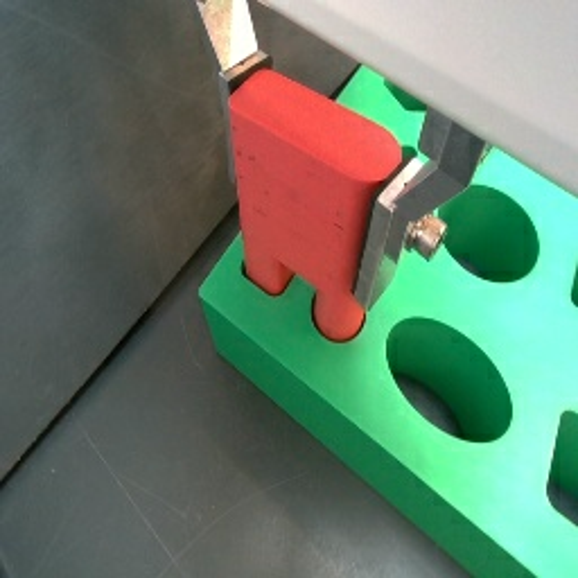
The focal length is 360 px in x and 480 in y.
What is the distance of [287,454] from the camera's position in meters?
0.20

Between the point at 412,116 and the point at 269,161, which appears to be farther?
the point at 412,116

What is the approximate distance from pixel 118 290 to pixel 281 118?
14.5cm

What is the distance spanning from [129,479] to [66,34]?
0.632 feet

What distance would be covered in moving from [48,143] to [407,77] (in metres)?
0.20

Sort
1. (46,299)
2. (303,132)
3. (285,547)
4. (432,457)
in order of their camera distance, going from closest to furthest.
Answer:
(303,132)
(432,457)
(285,547)
(46,299)

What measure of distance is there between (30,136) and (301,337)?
17.0 cm

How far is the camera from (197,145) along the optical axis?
24.8cm

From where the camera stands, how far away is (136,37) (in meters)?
0.22

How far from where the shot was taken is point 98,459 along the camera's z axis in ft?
0.65

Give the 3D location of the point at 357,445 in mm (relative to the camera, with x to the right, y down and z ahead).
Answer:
(35, 54, 163)

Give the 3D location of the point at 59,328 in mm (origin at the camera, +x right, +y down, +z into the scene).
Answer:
(-128, 16, 202)

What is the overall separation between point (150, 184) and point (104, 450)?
0.12m

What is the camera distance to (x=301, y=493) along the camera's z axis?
0.19 m

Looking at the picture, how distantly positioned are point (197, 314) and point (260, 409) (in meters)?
0.07

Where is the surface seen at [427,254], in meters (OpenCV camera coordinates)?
(0.049, -0.009, 0.118)

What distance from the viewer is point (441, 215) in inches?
8.62

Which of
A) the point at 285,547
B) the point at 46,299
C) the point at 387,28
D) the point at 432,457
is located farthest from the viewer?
the point at 46,299

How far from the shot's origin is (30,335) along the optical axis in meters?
0.19

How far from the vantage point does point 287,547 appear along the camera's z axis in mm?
176

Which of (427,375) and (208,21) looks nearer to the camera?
(208,21)

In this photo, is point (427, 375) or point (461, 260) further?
point (461, 260)

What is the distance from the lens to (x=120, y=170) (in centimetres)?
21.9
